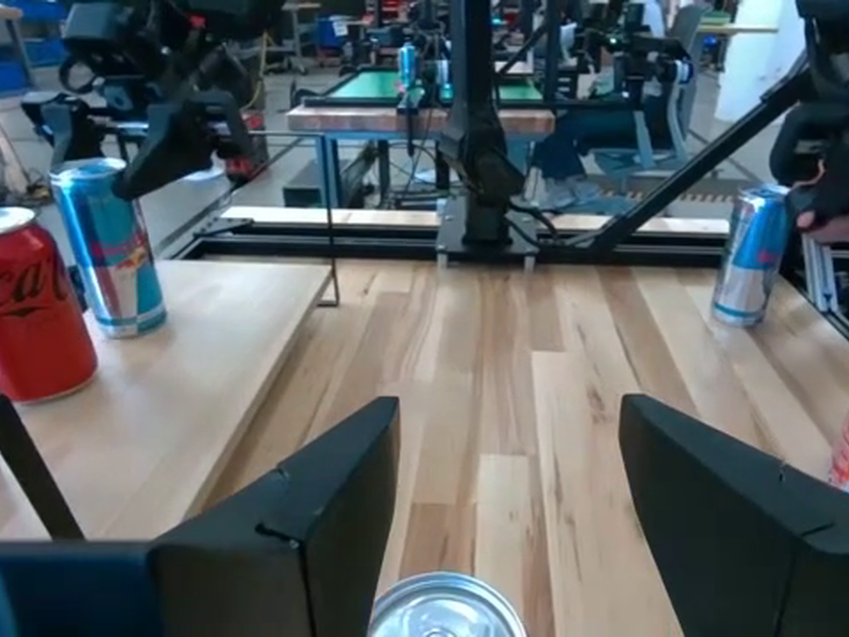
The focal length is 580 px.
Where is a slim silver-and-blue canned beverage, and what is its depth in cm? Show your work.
Position in the image: (103, 222)
Endpoints: (83, 159), (138, 332)
Size in the image = sqrt((138 - 83)^2 + (332 - 159)^2) = 182 px
Physical size ≈ 14.1 cm
Depth = focal length * physical size / size in the image = 580 * 14.1 / 182 = 44.9 cm
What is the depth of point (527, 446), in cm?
42.9
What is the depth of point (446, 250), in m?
0.711
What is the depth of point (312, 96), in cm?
176.9
